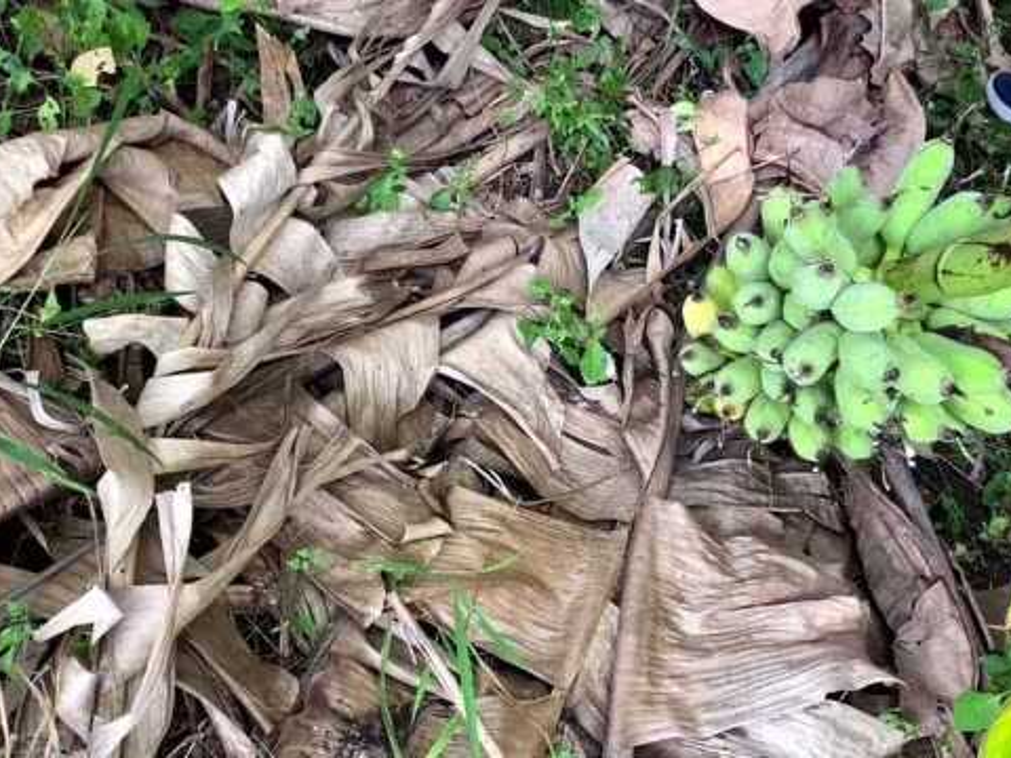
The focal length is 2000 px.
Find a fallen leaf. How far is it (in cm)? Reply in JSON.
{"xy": [723, 158], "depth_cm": 252.5}
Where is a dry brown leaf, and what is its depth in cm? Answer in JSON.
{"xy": [913, 596], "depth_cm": 235.4}
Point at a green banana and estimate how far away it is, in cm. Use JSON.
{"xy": [917, 192], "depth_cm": 216.8}
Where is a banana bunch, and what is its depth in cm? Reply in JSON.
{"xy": [849, 323], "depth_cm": 208.2}
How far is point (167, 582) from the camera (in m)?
2.16
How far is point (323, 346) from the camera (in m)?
2.28
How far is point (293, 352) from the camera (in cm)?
227.0
